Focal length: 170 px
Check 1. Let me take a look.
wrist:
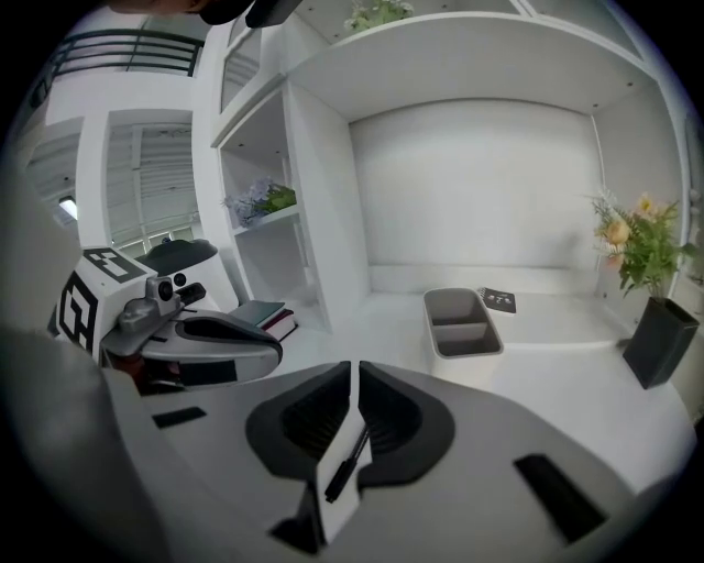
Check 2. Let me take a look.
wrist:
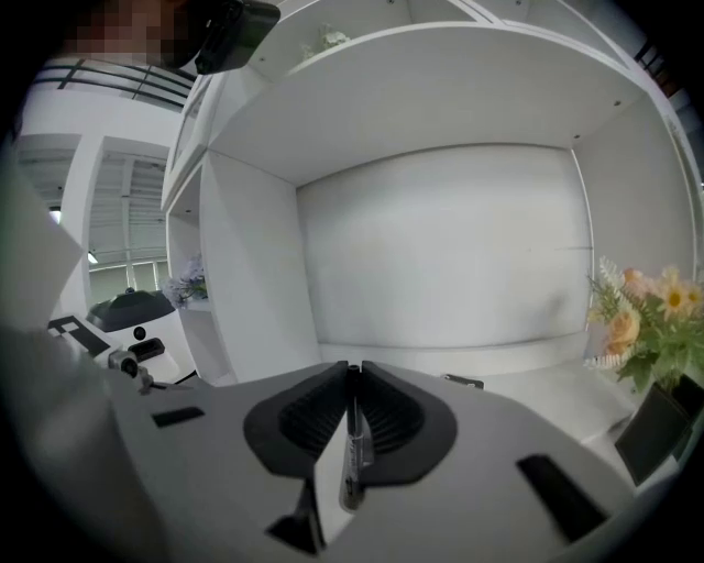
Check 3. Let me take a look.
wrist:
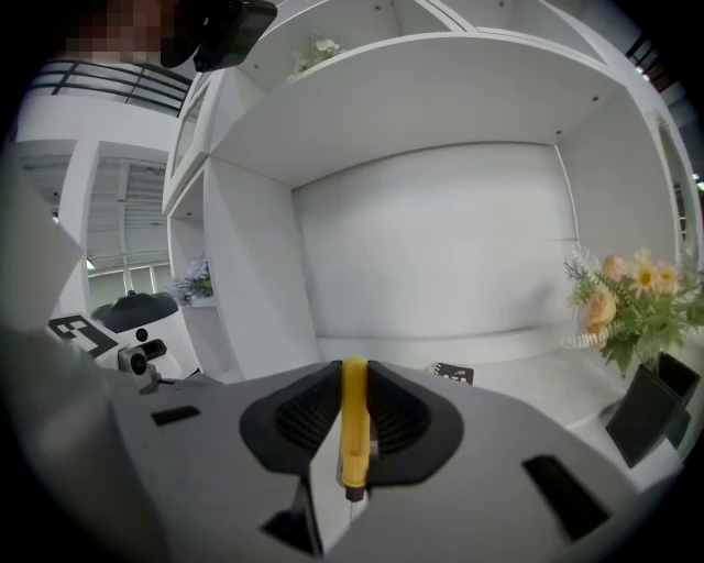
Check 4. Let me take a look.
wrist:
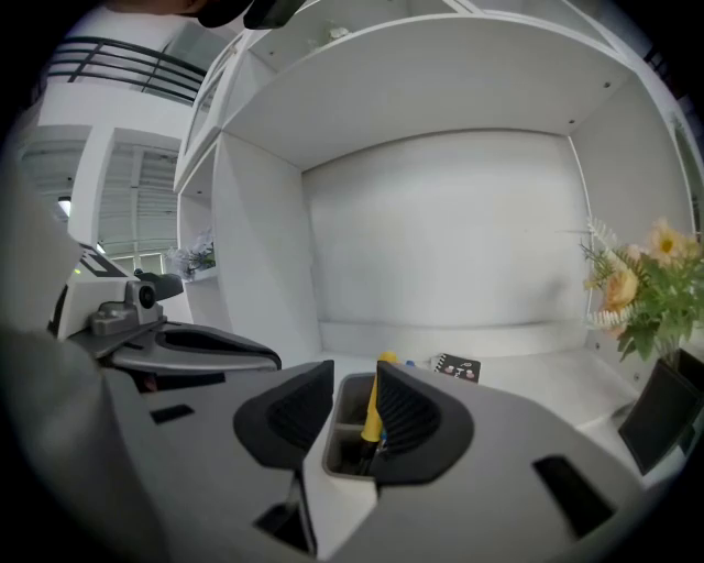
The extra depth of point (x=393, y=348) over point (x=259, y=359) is 276 millimeters.
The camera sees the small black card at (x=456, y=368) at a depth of 265 millimeters.
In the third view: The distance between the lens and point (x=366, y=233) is 378 millimeters.
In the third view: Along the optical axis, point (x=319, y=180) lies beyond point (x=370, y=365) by 291 millimeters.
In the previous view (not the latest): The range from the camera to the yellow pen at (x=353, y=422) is 93 millimeters.
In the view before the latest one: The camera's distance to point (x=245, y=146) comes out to 207 millimeters.
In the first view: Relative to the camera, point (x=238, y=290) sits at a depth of 1022 millimeters.
